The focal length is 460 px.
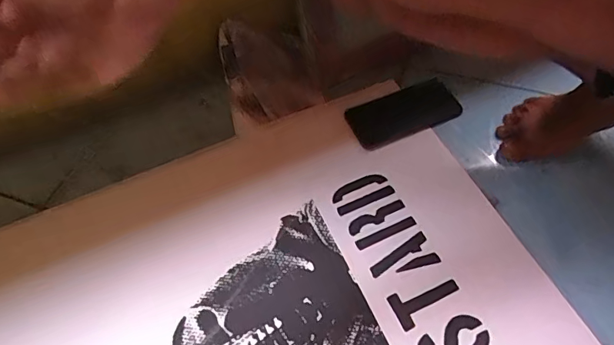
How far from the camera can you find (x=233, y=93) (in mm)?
707

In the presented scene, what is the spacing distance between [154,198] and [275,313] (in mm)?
238

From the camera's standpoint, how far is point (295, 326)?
19.77 inches

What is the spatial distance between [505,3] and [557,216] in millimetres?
296

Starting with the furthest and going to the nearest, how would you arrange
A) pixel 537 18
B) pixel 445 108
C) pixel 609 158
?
pixel 445 108 → pixel 609 158 → pixel 537 18

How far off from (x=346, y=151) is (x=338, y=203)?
7.9 centimetres

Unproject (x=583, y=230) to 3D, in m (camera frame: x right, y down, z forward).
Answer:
(0.327, 0.069, 0.538)

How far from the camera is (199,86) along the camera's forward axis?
2.292ft

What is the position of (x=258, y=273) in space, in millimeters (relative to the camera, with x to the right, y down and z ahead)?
(-57, 120, 539)

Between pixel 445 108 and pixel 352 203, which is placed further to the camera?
pixel 445 108

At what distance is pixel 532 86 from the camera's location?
0.66m

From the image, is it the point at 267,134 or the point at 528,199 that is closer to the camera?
the point at 528,199

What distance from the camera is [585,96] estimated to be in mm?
577

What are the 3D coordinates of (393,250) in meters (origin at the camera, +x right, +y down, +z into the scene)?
(0.103, 0.093, 0.543)

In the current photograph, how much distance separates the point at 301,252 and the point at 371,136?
0.19 m

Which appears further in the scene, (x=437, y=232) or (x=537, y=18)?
(x=437, y=232)

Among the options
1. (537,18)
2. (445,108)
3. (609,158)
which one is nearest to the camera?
(537,18)

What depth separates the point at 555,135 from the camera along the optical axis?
58.7 cm

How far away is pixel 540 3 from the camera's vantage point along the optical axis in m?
0.38

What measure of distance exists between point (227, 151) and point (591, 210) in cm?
46.5

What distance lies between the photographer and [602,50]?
39.6cm

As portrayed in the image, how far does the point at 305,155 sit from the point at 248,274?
0.18 metres

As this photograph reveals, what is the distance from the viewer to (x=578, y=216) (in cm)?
54.5
